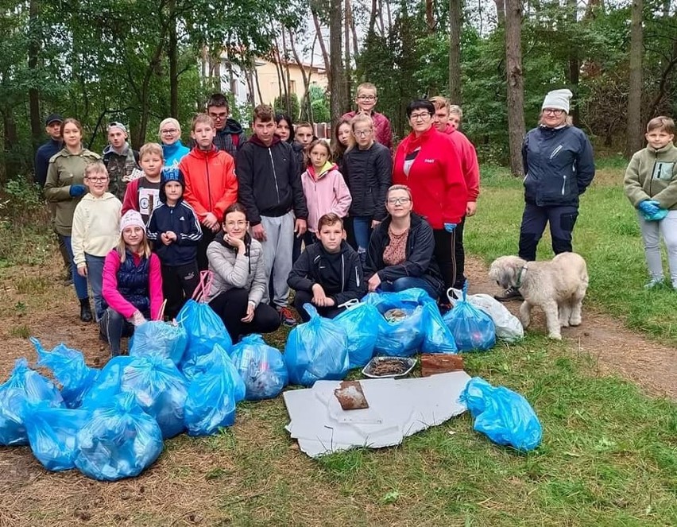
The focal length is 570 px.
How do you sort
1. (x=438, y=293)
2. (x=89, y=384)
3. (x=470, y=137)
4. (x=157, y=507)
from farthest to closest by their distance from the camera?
1. (x=470, y=137)
2. (x=438, y=293)
3. (x=89, y=384)
4. (x=157, y=507)

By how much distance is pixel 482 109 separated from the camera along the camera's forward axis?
1884 centimetres

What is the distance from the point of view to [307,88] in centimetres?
3083

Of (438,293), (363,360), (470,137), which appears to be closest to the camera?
(363,360)

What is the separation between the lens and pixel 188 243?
4391 millimetres

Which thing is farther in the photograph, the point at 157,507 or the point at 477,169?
the point at 477,169

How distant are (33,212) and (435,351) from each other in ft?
30.0

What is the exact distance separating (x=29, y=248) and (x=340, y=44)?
1049 cm

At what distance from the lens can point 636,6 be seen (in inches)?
549

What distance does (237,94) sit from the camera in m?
48.1

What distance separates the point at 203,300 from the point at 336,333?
3.65ft

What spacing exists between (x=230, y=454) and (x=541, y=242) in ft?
18.6

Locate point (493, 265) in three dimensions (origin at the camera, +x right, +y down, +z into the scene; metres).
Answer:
(1.22, 0.02, 4.52)

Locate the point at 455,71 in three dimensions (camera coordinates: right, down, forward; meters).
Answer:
(3.07, -5.01, 15.04)

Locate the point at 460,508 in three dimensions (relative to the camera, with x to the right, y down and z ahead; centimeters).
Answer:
(53, 105, 247)

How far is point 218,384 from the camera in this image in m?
3.17

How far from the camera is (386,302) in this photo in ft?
13.8

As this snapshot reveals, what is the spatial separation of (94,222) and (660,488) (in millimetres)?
4142

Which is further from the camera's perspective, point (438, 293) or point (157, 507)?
point (438, 293)

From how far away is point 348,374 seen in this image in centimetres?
388

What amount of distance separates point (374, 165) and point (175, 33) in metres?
8.82

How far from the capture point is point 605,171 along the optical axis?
48.3ft

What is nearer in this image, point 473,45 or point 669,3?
point 669,3
